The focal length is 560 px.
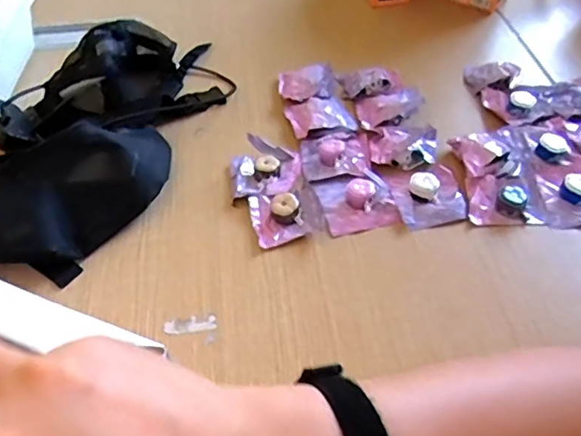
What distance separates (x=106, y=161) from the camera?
662 millimetres

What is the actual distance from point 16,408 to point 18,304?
0.201 meters

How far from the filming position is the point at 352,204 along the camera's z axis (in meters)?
0.659

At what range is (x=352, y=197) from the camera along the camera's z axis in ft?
2.163

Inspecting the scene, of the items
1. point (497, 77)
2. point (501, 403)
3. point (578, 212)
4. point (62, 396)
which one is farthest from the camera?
point (497, 77)

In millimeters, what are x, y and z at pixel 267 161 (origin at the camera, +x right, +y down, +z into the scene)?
(-28, -71, 700)

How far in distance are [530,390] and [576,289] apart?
0.326 m

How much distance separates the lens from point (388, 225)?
64.1 centimetres

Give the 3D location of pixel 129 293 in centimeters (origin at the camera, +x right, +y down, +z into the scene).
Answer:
(-17.1, 8.1, 60.1)

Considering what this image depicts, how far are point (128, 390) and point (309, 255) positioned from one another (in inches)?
16.55

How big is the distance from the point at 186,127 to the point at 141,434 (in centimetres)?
62.6

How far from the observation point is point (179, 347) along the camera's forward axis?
558 mm

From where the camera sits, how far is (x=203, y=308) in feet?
1.905

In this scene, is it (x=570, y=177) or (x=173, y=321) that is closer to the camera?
(x=173, y=321)

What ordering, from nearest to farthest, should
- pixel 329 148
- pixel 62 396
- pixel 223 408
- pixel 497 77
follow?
pixel 62 396 < pixel 223 408 < pixel 329 148 < pixel 497 77

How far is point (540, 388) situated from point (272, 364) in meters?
0.292

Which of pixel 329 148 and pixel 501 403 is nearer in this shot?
pixel 501 403

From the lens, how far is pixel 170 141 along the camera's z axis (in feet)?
2.539

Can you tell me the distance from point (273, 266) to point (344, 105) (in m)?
0.297

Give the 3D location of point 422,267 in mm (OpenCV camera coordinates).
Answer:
(141, 53, 596)

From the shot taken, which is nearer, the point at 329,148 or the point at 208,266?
the point at 208,266

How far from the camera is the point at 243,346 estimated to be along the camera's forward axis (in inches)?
21.71

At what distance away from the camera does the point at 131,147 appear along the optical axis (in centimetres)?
67.1
